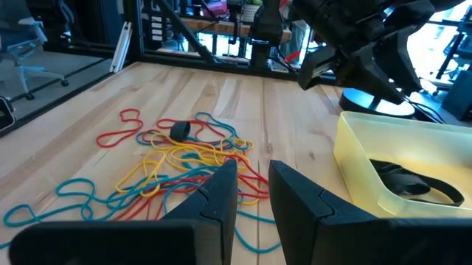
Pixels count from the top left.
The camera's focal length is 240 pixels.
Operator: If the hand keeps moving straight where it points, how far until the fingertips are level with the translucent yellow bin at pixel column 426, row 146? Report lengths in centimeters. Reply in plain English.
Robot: Moving straight along its axis, the tool tip reaches the level of the translucent yellow bin at pixel column 426, row 146 after 25.6 centimeters.
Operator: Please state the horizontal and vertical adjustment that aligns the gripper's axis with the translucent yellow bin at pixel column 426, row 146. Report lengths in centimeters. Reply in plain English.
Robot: The sideways and vertical offset from the gripper's axis to the translucent yellow bin at pixel column 426, row 146 is 29.8 centimeters right and 10.3 centimeters down.
